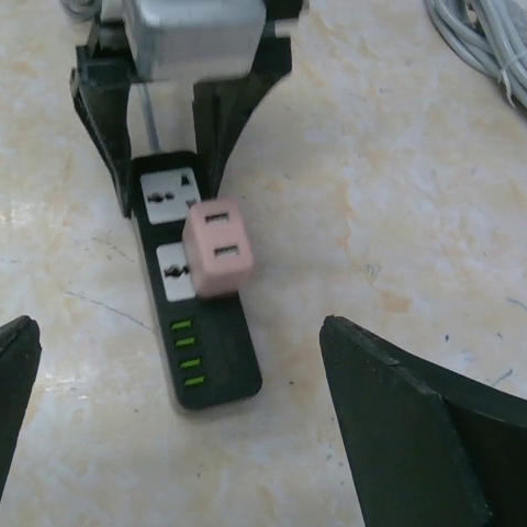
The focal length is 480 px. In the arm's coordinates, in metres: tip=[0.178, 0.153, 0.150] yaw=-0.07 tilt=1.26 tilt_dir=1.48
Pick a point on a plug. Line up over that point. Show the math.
Plug: at (219, 251)
Going straight down, the gripper lands at: (171, 386)
Error right in the image ≈ 0.021 m
Error up in the image ≈ 0.059 m
Image right, in the arm's axes = (cos(yaw), sin(yaw)) = (cos(-0.07), sin(-0.07)) = (0.998, -0.070)
Image up, in the arm's axes = (-sin(yaw), cos(yaw)) = (0.070, 0.998)
Move = error right · image right + error up · image up = 0.021 · (0.998, -0.070) + 0.059 · (0.070, 0.998) = (0.025, 0.057) m
Target = tip + move = (0.178, 0.153) + (0.025, 0.057) = (0.203, 0.210) m
Distance to move = √(0.025² + 0.057²) = 0.062 m
Lined up before moving (within 0.02 m)? 0.062 ≥ 0.02, so no
